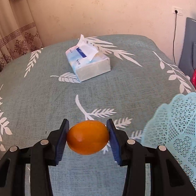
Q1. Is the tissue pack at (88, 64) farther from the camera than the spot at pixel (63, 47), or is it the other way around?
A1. spot at pixel (63, 47)

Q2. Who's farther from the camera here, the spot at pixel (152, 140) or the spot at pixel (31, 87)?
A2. spot at pixel (31, 87)

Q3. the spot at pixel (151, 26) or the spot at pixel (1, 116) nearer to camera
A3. spot at pixel (1, 116)

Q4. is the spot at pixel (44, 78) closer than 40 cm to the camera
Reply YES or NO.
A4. YES

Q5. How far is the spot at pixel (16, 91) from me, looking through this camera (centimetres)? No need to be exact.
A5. 28

